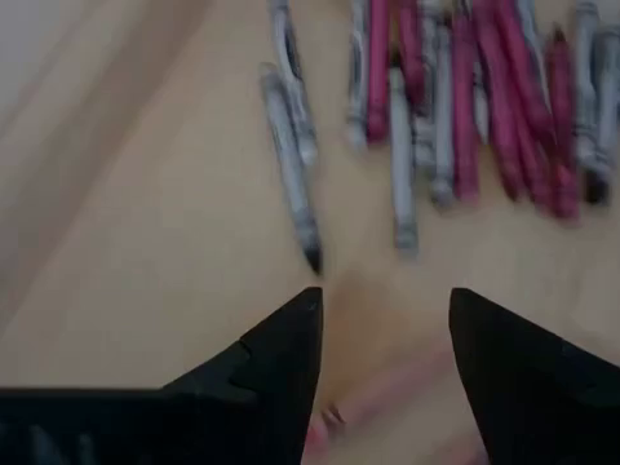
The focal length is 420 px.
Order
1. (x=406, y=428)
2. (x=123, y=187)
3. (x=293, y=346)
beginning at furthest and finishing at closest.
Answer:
1. (x=123, y=187)
2. (x=406, y=428)
3. (x=293, y=346)

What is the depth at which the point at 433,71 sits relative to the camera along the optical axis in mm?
177

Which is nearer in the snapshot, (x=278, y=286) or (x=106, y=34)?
(x=278, y=286)

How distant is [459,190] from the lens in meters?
0.17

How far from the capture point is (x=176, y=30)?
196mm

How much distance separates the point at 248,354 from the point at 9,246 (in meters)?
0.16

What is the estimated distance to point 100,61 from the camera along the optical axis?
19.5 cm

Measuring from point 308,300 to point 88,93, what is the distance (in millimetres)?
156

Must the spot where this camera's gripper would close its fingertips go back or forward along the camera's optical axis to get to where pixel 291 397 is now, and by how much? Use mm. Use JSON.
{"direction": "back", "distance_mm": 36}

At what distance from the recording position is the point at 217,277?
174 mm

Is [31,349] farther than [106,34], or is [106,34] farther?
[106,34]

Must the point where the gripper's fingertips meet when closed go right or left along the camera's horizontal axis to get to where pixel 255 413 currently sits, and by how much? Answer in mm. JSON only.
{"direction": "left", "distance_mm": 28}

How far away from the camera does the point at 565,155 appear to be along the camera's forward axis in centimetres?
16.8

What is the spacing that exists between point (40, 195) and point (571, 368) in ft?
0.66

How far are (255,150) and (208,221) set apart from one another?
0.04 m

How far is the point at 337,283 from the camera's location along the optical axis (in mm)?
171

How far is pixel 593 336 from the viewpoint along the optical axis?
160 millimetres

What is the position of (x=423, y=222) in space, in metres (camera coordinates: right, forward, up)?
(0.048, 0.173, 0.004)

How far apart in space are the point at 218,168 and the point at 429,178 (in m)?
0.09

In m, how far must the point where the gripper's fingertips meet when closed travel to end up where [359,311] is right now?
0.06

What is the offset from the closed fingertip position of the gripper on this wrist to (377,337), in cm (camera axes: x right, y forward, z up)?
(0.6, 5.8, -2.2)

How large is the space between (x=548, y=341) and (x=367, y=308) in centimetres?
10.0

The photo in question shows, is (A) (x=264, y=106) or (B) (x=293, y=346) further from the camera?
(A) (x=264, y=106)

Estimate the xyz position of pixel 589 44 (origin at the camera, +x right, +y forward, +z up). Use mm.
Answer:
(126, 176, 85)

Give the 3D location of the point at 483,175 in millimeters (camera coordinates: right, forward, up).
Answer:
(75, 175, 25)

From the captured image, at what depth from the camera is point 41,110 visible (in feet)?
0.63

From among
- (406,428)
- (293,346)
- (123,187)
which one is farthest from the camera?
(123,187)
